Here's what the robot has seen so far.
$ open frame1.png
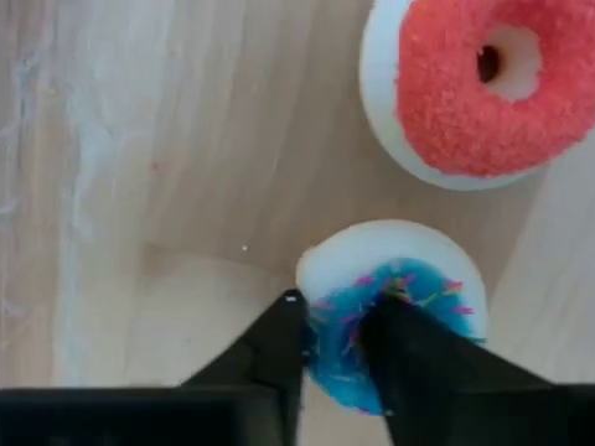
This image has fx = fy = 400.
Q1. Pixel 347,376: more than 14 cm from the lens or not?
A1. No.

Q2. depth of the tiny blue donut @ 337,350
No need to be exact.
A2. The depth is 9 cm.

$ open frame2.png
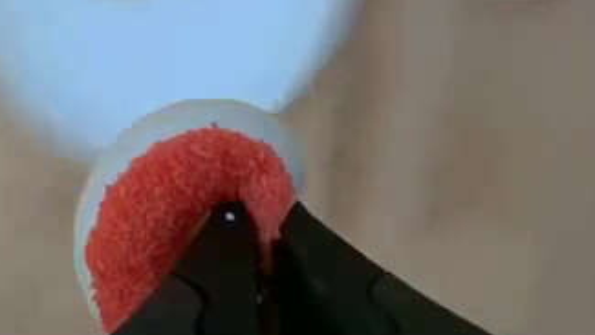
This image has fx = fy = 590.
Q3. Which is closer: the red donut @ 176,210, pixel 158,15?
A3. That would be the red donut @ 176,210.

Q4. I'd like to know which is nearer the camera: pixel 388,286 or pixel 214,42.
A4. Pixel 388,286 is the nearer one.

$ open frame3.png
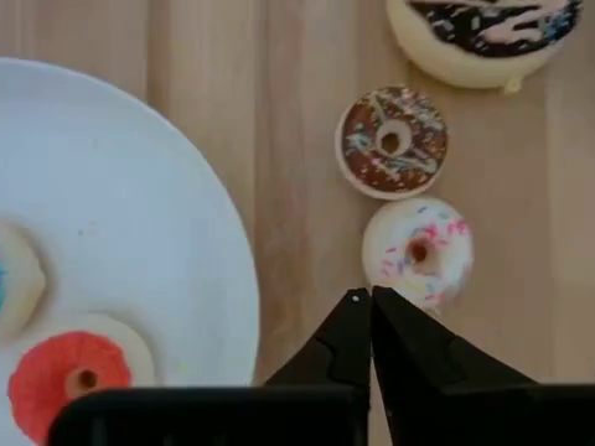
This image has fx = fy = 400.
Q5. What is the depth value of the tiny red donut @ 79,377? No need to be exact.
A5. The depth is 15 cm.

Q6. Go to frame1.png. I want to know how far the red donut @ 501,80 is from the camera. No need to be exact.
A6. The camera is 7 cm from the red donut @ 501,80.

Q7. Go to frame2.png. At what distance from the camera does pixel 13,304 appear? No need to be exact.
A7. 32 cm from the camera.

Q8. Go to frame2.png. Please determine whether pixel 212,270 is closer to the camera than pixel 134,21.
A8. Yes.

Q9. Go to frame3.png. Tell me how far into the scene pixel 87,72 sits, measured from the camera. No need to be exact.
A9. Estimated at 18 cm.

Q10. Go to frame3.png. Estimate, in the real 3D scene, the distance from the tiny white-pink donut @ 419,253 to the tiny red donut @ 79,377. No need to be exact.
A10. Close to 14 cm.

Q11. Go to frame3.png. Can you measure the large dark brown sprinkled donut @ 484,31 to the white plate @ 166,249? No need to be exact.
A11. Roughly 15 cm.

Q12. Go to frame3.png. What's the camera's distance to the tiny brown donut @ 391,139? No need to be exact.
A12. Close to 16 cm.

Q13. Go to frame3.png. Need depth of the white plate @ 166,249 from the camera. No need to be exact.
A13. 16 cm or so.

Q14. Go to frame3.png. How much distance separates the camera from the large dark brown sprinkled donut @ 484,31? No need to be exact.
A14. 16 cm from the camera.

